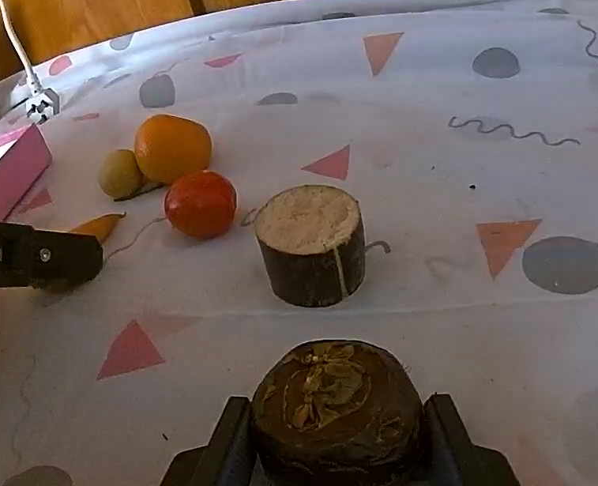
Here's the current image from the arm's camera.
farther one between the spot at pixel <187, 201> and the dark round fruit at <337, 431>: spot at pixel <187, 201>
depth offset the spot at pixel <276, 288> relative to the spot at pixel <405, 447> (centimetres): 7
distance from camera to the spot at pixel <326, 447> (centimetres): 9
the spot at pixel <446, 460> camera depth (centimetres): 9
